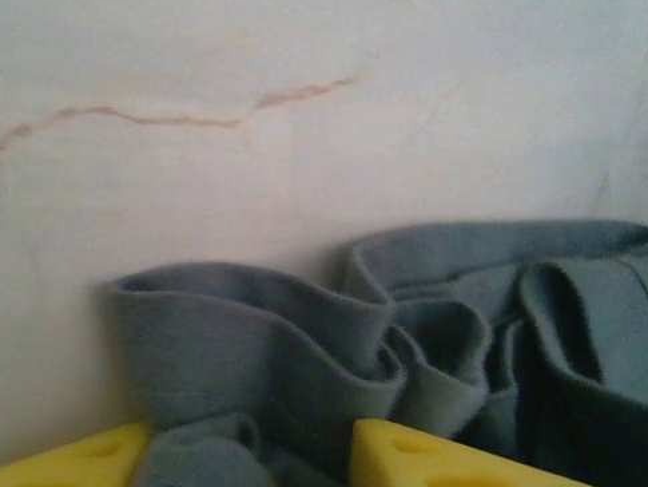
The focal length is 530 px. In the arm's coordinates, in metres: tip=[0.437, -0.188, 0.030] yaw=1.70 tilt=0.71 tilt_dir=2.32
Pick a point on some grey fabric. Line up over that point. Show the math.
Grey fabric: at (517, 339)
Spot straight below the gripper: (255, 446)
Offset right in the picture ≈ 0.077 m
Offset up in the picture ≈ 0.009 m
Picture right, in the arm's axes = (cos(yaw), sin(yaw)) = (cos(1.70), sin(1.70)) = (-0.129, 0.992)
Picture up, in the arm's axes = (-sin(yaw), cos(yaw)) = (-0.992, -0.129)
Move = offset right × picture right + offset up × picture up = 0.077 × (-0.129, 0.992) + 0.009 × (-0.992, -0.129) = (-0.019, 0.075) m
Goal = tip + move = (0.437, -0.188) + (-0.019, 0.075) = (0.418, -0.113) m
Distance to move = √((-0.019)² + 0.075²) = 0.077 m
Lined up to begin with (within 0.02 m)? 0.077 ≥ 0.02, so no
